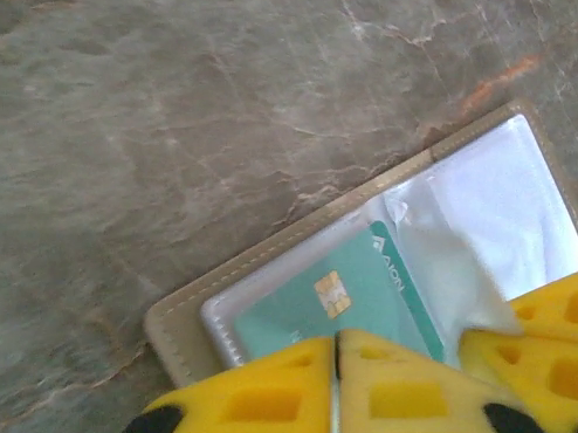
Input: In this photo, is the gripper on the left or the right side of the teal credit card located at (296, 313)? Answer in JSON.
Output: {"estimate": "right"}
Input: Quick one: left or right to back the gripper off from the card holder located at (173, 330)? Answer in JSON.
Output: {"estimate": "right"}
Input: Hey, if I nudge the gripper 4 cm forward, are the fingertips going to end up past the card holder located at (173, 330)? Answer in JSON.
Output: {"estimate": true}
